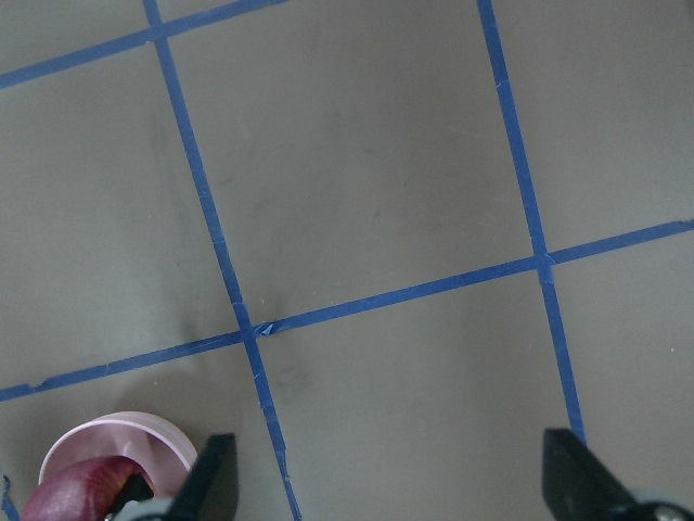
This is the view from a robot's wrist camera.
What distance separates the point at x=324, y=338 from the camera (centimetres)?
~39.7 centimetres
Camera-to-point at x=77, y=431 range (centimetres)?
~36.2 centimetres
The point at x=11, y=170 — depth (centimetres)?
~38.9 centimetres
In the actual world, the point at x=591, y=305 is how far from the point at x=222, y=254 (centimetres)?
~28.7 centimetres
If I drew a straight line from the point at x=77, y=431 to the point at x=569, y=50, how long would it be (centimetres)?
~44.9 centimetres
